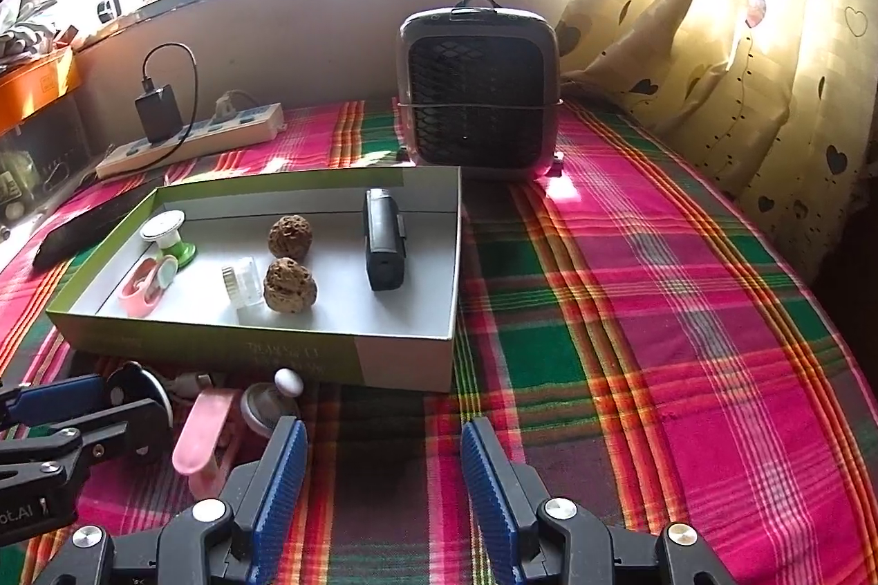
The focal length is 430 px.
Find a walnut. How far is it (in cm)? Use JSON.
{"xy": [288, 283], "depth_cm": 20.9}
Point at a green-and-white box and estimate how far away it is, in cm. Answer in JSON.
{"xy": [388, 339], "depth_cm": 16.3}
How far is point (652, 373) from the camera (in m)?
0.173
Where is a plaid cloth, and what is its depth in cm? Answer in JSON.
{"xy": [638, 348], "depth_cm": 18.5}
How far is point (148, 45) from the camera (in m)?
0.484
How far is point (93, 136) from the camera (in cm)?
56.5
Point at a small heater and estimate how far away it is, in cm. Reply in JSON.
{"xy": [477, 70], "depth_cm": 24.8}
